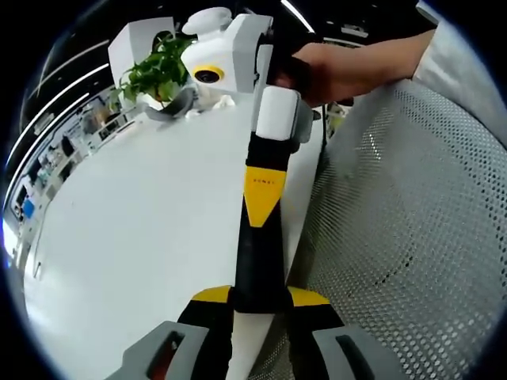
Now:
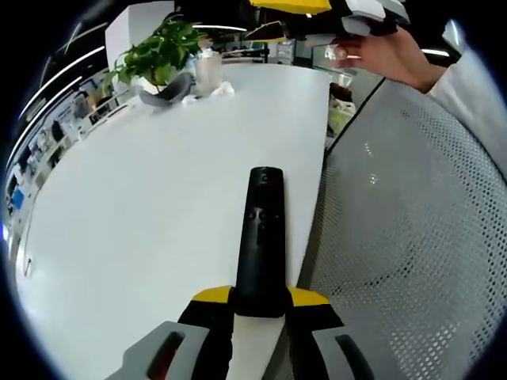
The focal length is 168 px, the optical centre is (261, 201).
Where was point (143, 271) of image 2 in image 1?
[147, 272]
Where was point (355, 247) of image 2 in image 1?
[351, 245]
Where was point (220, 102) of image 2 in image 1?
[222, 115]
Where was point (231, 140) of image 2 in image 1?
[231, 150]
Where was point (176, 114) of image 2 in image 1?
[180, 128]
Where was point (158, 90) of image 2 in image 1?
[163, 106]
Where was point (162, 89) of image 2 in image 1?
[166, 105]
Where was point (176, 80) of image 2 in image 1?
[179, 95]
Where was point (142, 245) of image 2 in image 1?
[147, 249]
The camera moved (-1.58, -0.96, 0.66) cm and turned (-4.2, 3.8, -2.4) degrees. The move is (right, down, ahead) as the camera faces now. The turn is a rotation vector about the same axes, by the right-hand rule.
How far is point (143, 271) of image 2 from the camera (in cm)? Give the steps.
Match in image 1: (147, 272)
Lens distortion: too large to triangulate
Depth ≈ 12.6 cm
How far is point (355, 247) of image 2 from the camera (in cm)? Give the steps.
Match in image 1: (351, 245)
Lens distortion: too large to triangulate
Depth ≈ 13.6 cm
